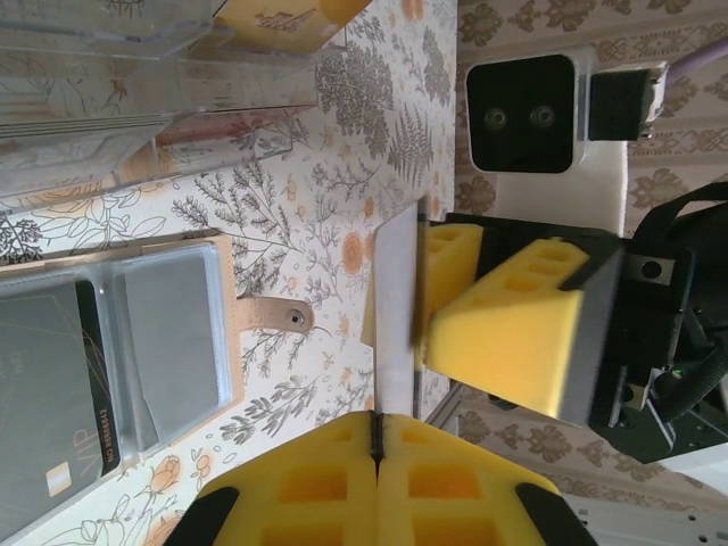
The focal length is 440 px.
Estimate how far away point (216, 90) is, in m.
0.250
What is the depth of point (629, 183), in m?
0.656
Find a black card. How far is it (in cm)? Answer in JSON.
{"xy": [51, 375], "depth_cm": 17.0}
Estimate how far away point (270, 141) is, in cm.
29.6
